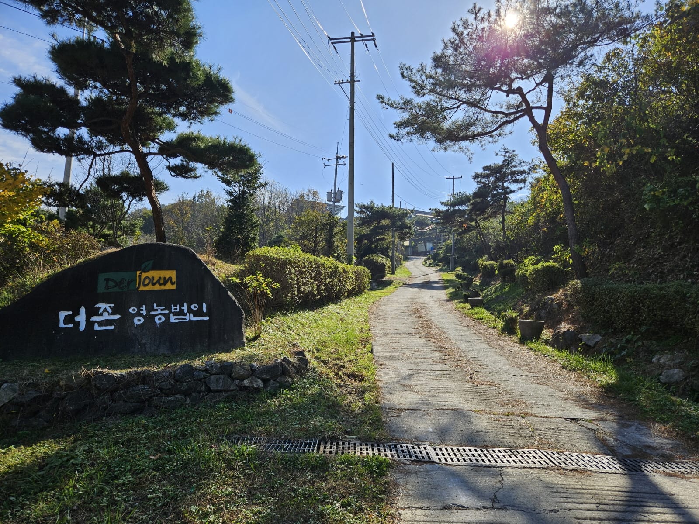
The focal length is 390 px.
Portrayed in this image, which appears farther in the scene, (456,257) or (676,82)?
(456,257)

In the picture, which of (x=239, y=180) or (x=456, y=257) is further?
(x=456, y=257)

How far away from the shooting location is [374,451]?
3729 millimetres

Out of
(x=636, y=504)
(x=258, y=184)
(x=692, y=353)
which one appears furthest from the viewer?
(x=258, y=184)

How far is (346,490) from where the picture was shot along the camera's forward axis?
308cm

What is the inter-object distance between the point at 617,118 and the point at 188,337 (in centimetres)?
1007

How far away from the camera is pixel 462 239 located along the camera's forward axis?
46219mm

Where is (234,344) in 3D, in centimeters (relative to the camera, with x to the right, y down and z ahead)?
(-177, 127, 602)

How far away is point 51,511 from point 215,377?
7.02 ft

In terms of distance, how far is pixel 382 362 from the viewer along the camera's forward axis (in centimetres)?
714

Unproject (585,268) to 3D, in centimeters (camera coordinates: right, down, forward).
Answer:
(669, 19, 1109)

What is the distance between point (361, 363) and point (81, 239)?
689 centimetres

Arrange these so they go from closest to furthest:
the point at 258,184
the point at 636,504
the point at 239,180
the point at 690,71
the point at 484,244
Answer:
the point at 636,504 < the point at 690,71 < the point at 239,180 < the point at 258,184 < the point at 484,244

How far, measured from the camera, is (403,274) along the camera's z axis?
43906 mm

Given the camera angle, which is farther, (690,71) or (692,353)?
(690,71)

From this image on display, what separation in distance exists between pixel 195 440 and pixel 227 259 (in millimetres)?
13081

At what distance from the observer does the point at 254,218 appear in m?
19.5

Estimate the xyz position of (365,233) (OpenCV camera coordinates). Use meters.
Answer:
(1.73, -3.02, 41.38)

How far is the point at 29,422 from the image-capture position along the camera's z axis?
13.9 ft

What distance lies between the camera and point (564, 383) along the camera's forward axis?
250 inches

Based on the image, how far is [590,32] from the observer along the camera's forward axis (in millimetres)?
9562

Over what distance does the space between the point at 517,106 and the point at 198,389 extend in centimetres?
1172

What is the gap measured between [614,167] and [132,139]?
443 inches
